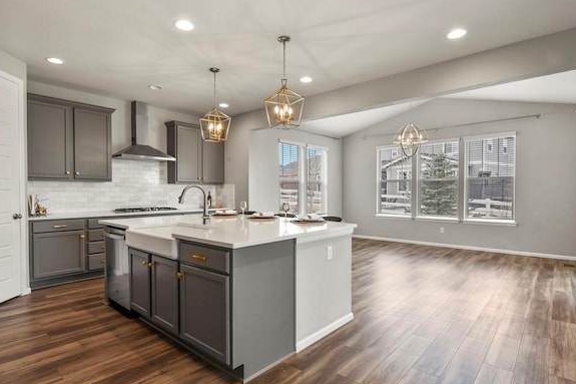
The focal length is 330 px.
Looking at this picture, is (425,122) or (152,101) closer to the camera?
(152,101)

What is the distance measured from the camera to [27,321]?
2.95 meters

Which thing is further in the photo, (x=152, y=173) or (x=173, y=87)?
(x=152, y=173)

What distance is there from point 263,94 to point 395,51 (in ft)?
7.19

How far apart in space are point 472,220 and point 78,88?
7576mm

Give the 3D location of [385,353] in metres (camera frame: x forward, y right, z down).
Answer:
(2.51, 0.74, 1.23)

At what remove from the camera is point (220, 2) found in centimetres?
265

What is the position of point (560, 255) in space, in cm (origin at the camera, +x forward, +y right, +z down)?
(609, 490, 114)

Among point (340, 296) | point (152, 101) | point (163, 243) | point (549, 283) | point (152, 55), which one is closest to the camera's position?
point (163, 243)

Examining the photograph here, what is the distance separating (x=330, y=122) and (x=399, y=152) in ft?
6.40

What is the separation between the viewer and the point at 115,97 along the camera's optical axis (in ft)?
17.0

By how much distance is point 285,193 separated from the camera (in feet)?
24.6

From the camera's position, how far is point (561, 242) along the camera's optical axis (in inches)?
239

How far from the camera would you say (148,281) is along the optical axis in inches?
107

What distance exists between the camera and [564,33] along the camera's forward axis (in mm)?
3214

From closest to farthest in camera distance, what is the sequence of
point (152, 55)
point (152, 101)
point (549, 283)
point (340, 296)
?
point (340, 296)
point (152, 55)
point (549, 283)
point (152, 101)

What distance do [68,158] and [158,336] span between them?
3.09 meters

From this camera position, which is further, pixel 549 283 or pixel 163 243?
pixel 549 283

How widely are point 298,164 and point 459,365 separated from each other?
227 inches

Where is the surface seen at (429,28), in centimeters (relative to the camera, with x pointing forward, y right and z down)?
(314, 131, -152)

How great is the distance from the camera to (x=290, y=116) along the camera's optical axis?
2.97 m

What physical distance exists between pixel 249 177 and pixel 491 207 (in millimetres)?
4960

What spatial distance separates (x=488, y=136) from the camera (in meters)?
6.77
